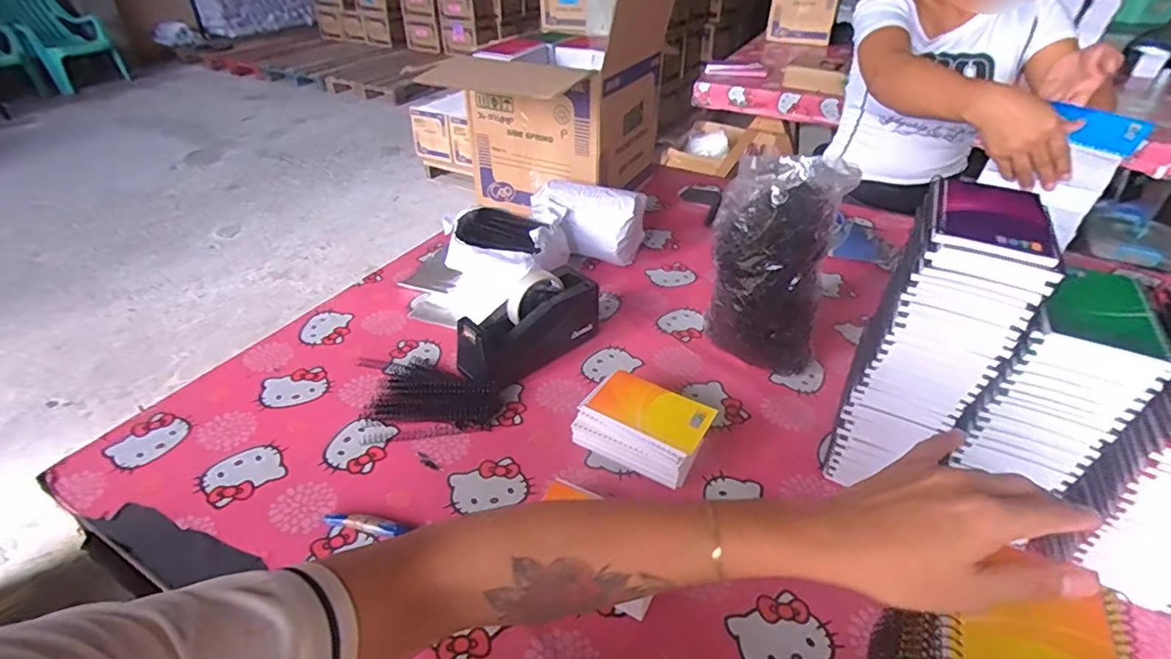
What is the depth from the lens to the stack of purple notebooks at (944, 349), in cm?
55.6
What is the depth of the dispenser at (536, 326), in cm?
75.2
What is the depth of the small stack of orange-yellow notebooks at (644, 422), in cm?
63.2
